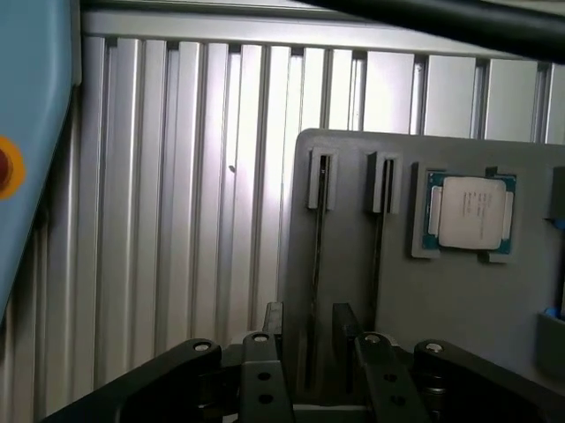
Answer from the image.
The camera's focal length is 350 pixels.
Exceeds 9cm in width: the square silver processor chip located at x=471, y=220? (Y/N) N.
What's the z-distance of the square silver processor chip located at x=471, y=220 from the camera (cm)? 20.4cm.
